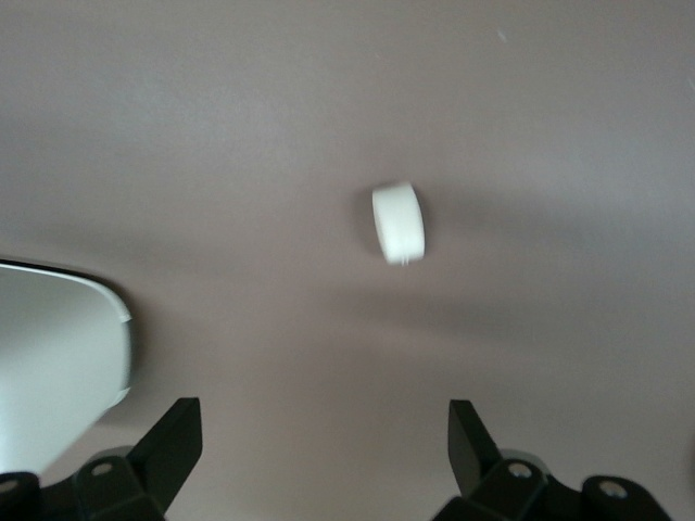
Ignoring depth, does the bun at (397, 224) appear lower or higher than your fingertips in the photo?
higher
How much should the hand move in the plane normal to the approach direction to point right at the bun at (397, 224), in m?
0.048 metres right, then 0.080 metres up
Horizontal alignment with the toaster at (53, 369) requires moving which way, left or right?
left
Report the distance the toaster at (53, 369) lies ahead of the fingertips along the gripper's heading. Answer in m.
0.152 metres
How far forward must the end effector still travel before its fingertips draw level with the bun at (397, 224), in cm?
18.6 centimetres
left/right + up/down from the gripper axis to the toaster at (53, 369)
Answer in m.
0.217 metres left, then 0.031 metres down
